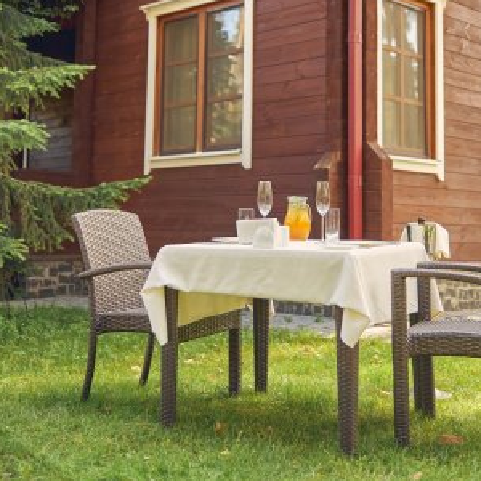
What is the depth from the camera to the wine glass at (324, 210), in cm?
371.5
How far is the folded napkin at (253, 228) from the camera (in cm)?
370.9
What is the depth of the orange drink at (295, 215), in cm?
377.1
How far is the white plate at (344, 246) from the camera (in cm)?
354.9
